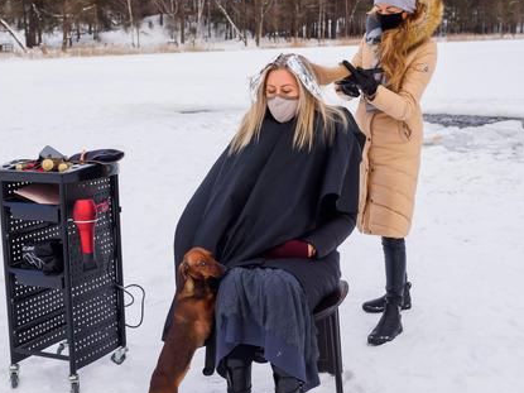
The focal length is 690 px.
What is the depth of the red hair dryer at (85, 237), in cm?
269.3
